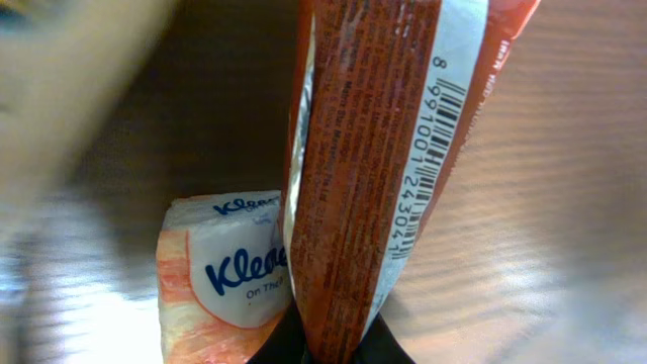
<question>Now determine: pixel (534, 217) or pixel (87, 210), which is farther from the camera?</question>
<answer>pixel (534, 217)</answer>
<question>Say which is more distant from the camera: pixel (556, 182) or pixel (28, 272).</question>
<answer>pixel (556, 182)</answer>
<question>checking depth order, pixel (91, 301) or pixel (498, 184) nearer the camera?</question>
<answer>pixel (91, 301)</answer>
<question>Distance of pixel (451, 311) from the lens in centimeters? Round it. Number only.</question>
<answer>14</answer>
